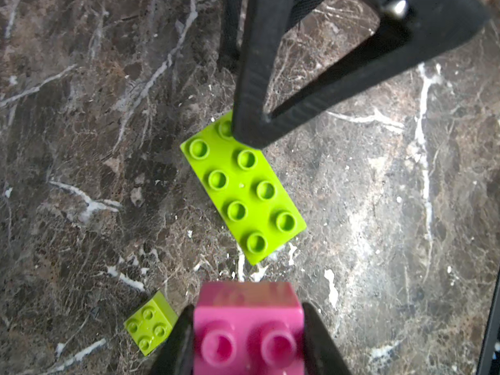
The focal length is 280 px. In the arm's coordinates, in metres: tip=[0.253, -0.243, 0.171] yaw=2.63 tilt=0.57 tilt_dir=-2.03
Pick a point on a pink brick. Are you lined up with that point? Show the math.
Pink brick: pixel (247, 374)
Going straight down, the gripper lands at: (242, 315)
Offset right in the image ≈ 0.003 m
Offset up in the image ≈ -0.007 m
Image right, in the arm's axes = (cos(yaw), sin(yaw)) = (cos(2.63), sin(2.63)) = (-0.872, 0.490)
Image up, in the arm's axes = (-sin(yaw), cos(yaw)) = (-0.490, -0.872)
Move = offset right × image right + offset up × image up = 0.003 × (-0.872, 0.490) + (-0.007) × (-0.490, -0.872) = (0.001, 0.008) m
Goal = tip + move = (0.253, -0.243) + (0.001, 0.008) = (0.254, -0.235) m
Length of the move = √(0.001² + 0.008²) = 0.008 m
Lined up (within 0.02 m)? 0.008 < 0.02, so yes
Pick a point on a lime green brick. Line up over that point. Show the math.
Lime green brick: pixel (242, 185)
Going straight down, the gripper lands at: (242, 315)
Offset right in the image ≈ 0.000 m
Offset up in the image ≈ 0.043 m
Image right, in the arm's axes = (cos(yaw), sin(yaw)) = (cos(2.63), sin(2.63)) = (-0.872, 0.490)
Image up, in the arm's axes = (-sin(yaw), cos(yaw)) = (-0.490, -0.872)
Move = offset right × image right + offset up × image up = 0.000 × (-0.872, 0.490) + 0.043 × (-0.490, -0.872) = (-0.021, -0.037) m
Goal = tip + move = (0.253, -0.243) + (-0.021, -0.037) = (0.232, -0.280) m
Length of the move = √((-0.021)² + (-0.037)²) = 0.043 m
Lined up to begin with (within 0.02 m)? 0.043 ≥ 0.02, so no
